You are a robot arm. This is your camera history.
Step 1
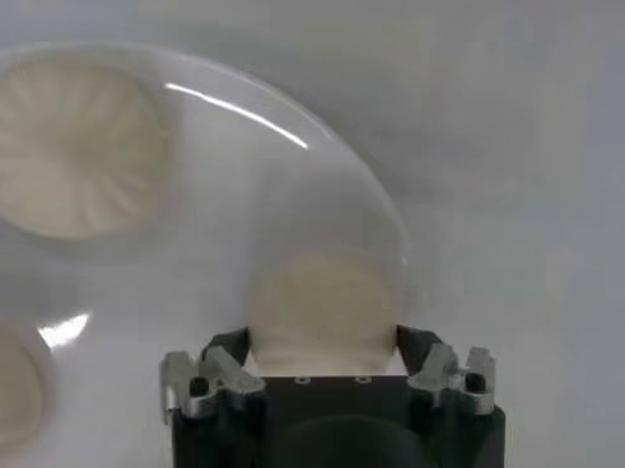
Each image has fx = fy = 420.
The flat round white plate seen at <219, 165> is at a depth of 21.3 cm.
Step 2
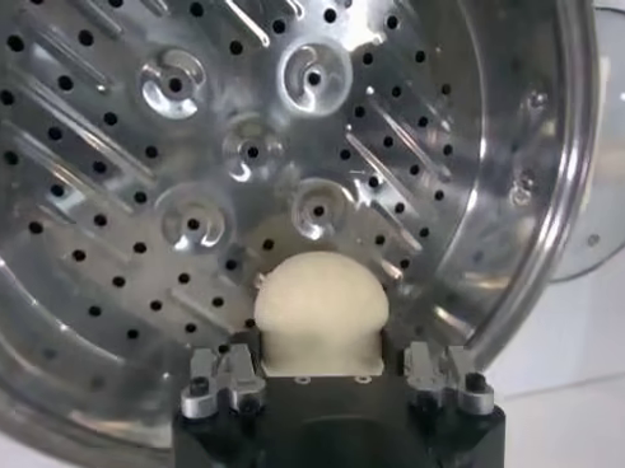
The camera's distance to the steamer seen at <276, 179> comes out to 23.4 cm.
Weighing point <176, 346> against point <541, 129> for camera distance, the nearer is point <541, 129>.
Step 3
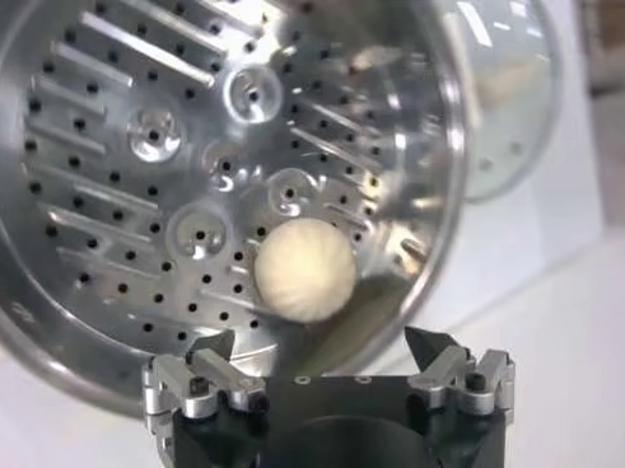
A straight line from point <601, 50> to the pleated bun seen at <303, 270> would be 148.6 cm long.
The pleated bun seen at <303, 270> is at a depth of 27.6 cm.
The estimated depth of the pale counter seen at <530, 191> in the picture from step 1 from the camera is 27.5 cm.
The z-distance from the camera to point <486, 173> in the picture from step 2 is 24.8 cm.
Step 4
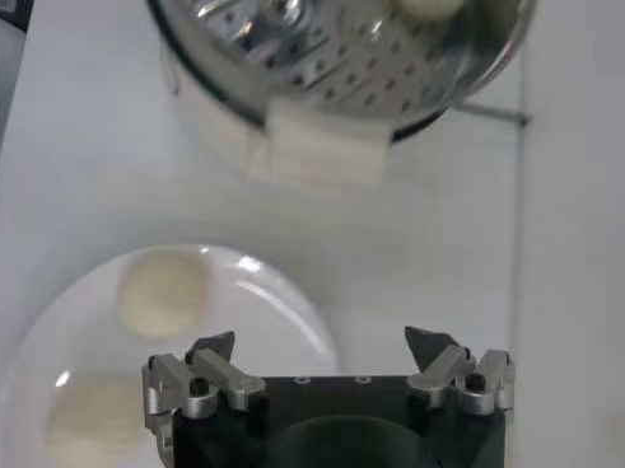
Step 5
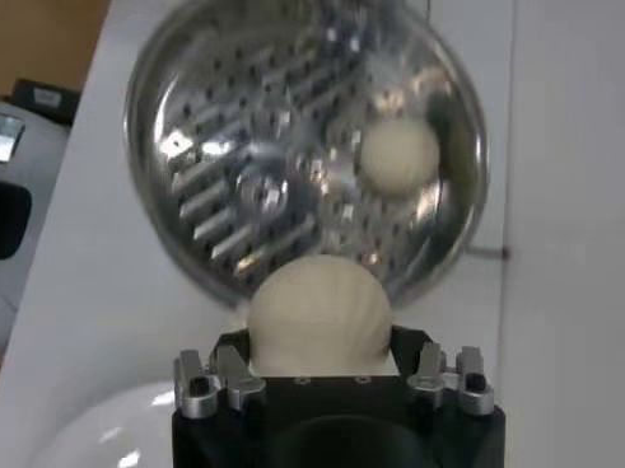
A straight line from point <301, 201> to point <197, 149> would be 10.5 cm long.
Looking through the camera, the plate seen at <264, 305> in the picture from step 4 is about 43.1 cm away.
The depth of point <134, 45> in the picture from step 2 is 20.0 cm.
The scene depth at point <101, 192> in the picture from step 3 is 26.5 cm.
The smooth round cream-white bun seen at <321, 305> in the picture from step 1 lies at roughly 23.2 cm from the camera.
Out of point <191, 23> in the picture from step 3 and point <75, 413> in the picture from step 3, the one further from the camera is point <75, 413> in the picture from step 3.
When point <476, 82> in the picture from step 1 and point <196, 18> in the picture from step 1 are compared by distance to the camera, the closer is point <196, 18> in the picture from step 1.
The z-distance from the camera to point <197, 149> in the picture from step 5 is 37.9 cm.
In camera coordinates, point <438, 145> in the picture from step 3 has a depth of 29.1 cm.
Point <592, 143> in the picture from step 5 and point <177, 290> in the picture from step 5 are 50.9 cm apart.
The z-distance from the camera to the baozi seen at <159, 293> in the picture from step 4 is 40.5 cm.
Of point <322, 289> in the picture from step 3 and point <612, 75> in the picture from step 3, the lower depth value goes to point <322, 289> in the picture from step 3.
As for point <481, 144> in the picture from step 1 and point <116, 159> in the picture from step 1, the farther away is point <481, 144> in the picture from step 1.
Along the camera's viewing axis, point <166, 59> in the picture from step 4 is 45.3 cm out.
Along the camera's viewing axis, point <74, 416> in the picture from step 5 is 43.8 cm out.
